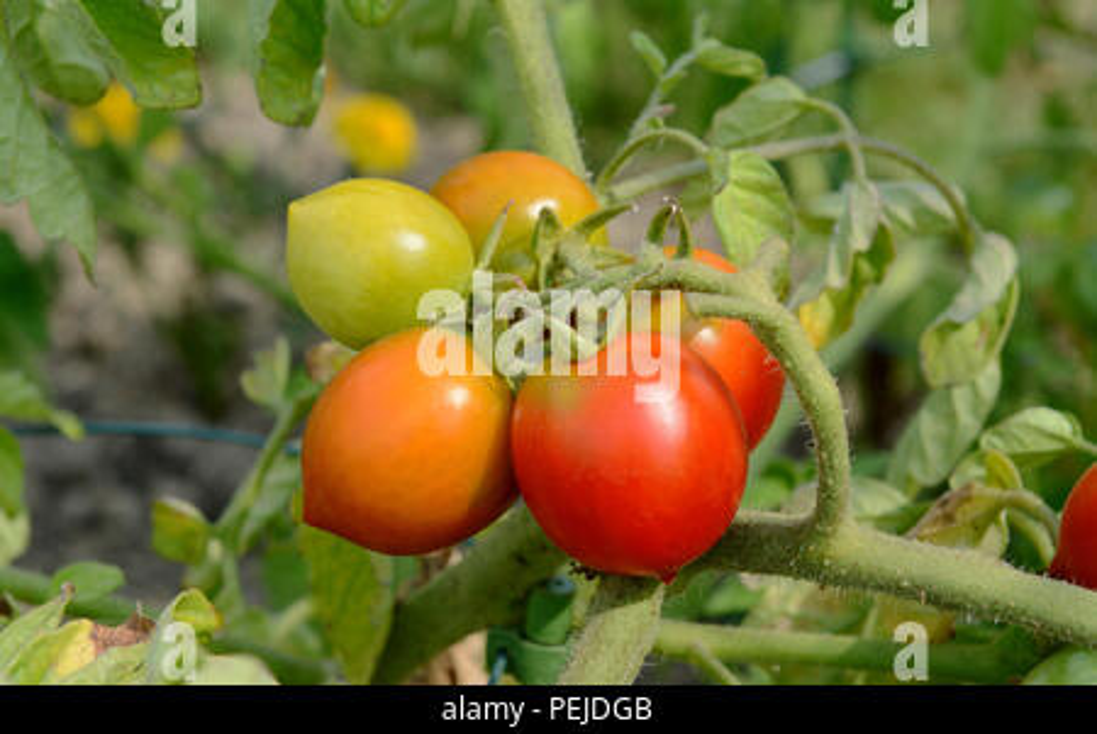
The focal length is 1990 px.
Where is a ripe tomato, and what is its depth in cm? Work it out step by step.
Pixel: (632, 459)
Opposite edges: (515, 403), (737, 508)
Size in the image = √((737 - 515)² + (508 - 403)²) = 246 px
Physical size ≈ 4.9 cm
Distance = focal length × physical size / size in the image = 1990 × 4.9 / 246 = 39.6 cm
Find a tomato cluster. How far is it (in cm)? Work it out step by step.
Pixel: (469, 423)
Opposite edges: (288, 267), (737, 505)
Size in the image = √((737 - 288)² + (505 - 267)²) = 508 px
Physical size ≈ 10.3 cm
Distance = focal length × physical size / size in the image = 1990 × 10.3 / 508 = 40.3 cm
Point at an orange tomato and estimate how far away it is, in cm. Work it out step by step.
Pixel: (408, 449)
Opposite edges: (320, 527), (488, 374)
Size in the image = √((488 - 320)² + (527 - 374)²) = 227 px
Physical size ≈ 4.6 cm
Distance = focal length × physical size / size in the image = 1990 × 4.6 / 227 = 40.3 cm
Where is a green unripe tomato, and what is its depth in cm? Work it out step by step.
Pixel: (371, 257)
Opposite edges: (288, 271), (469, 240)
Size in the image = √((469 - 288)² + (271 - 240)²) = 184 px
Physical size ≈ 3.9 cm
Distance = focal length × physical size / size in the image = 1990 × 3.9 / 184 = 42.2 cm
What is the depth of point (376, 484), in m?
0.405
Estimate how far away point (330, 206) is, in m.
0.423
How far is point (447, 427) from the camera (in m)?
0.404
